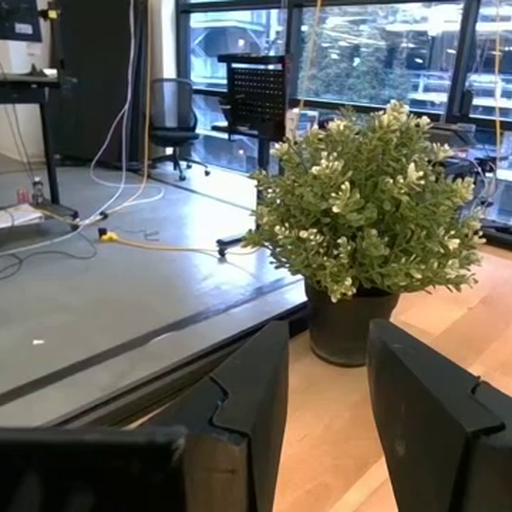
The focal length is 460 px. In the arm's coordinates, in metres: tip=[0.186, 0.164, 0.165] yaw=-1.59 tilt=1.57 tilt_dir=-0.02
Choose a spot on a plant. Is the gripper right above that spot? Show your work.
Plant: pixel (367, 214)
Going straight down, the gripper lands: below the image
Offset right in the image ≈ 0.043 m
Offset up in the image ≈ 0.212 m
Image right, in the arm's axes = (cos(yaw), sin(yaw)) = (cos(-1.59), sin(-1.59)) = (-0.019, -1.000)
Image up, in the arm's axes = (-sin(yaw), cos(yaw)) = (1.000, -0.019)
Move = offset right * image right + offset up * image up = 0.043 * (-0.019, -1.000) + 0.212 * (1.000, -0.019) = (0.211, -0.047) m
Target = tip + move = (0.186, 0.164) + (0.211, -0.047) = (0.397, 0.117) m
Length of the move = sqrt(0.211^2 + (-0.047)^2) = 0.216 m
Lined up (within 0.02 m)? 0.216 >= 0.02, so no
